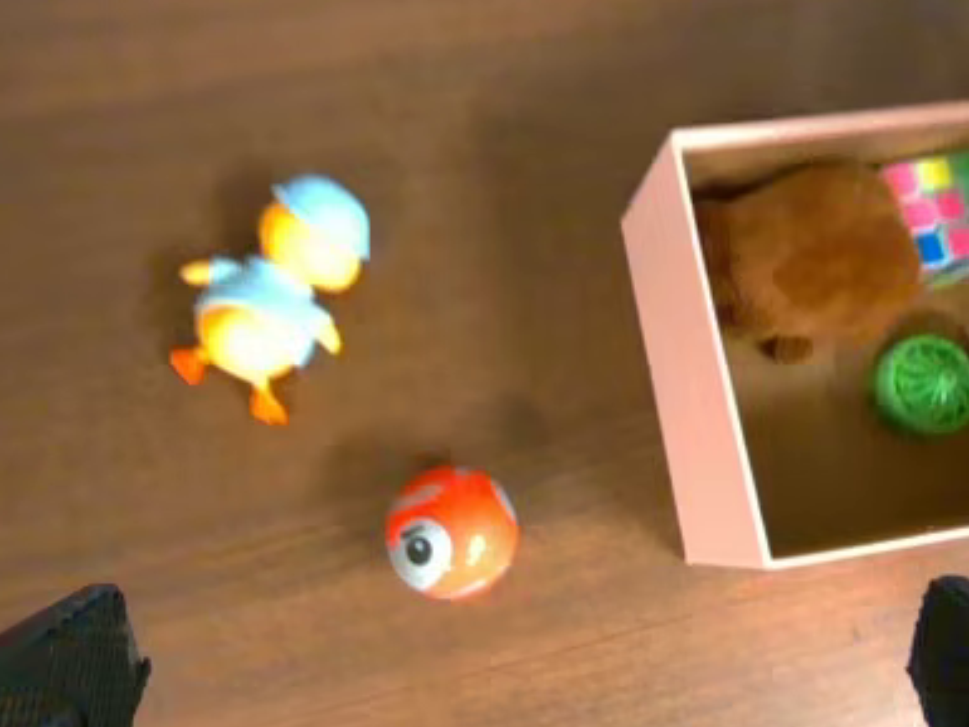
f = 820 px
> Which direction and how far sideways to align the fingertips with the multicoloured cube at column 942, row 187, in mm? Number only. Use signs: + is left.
-210
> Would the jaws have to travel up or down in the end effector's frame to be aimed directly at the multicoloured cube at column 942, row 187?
down
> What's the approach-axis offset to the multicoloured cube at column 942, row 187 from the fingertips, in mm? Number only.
340
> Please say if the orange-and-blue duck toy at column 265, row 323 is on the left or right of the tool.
left
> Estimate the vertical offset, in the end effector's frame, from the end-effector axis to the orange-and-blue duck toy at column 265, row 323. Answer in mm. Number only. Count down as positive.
90
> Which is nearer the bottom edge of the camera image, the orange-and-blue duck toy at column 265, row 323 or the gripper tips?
the gripper tips
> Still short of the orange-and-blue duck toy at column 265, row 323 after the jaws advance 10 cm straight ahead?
yes
